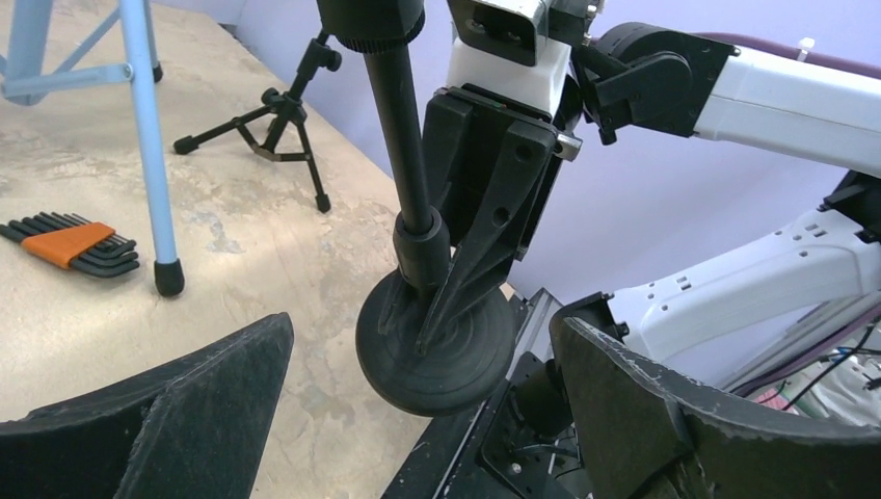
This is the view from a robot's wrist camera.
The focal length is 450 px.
Sliding the camera sideways to centre the tripod holder at (283, 104), which way should it move, right or left?
Answer:
left
Between saying the tripod holder at (283, 104) is on the photo's right and saying it is on the photo's left, which is the mistake, the first or the second?
Answer:
the first
